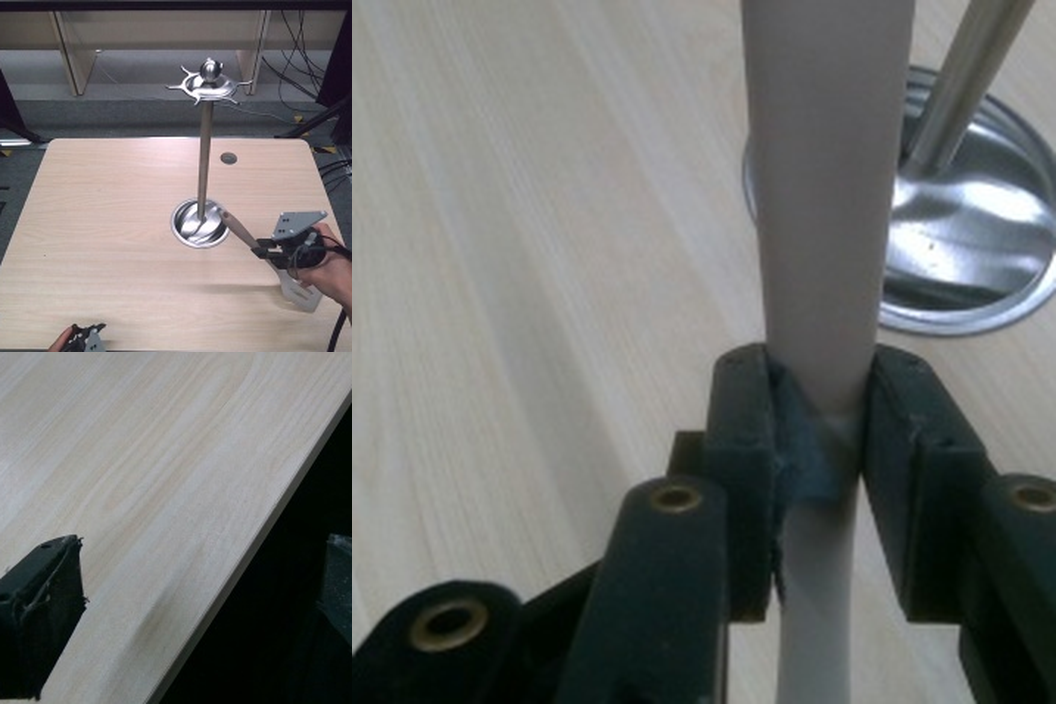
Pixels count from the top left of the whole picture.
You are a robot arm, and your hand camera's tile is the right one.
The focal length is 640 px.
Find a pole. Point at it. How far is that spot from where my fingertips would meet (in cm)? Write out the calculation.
Where the fingertips would meet: pixel (806, 389), depth ≈ 11.2 cm
Pole: pixel (960, 80), depth ≈ 23.2 cm
Ahead = object depth - fingertip depth = 23.2 - 11.2 = 12.0 cm
Right of the fingertips ≈ 6.6 cm
Down from the fingertips ≈ -10.6 cm
Straight-line distance = sqrt(ahead^2 + right^2 + down^2) = sqrt(12.0^2 + 6.6^2 + (-10.6)^2) = 17.3 cm
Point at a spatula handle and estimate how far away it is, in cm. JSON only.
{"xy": [825, 188], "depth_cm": 7.0}
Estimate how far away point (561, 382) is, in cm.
22.3
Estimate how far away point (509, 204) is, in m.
0.250
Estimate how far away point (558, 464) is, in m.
0.211
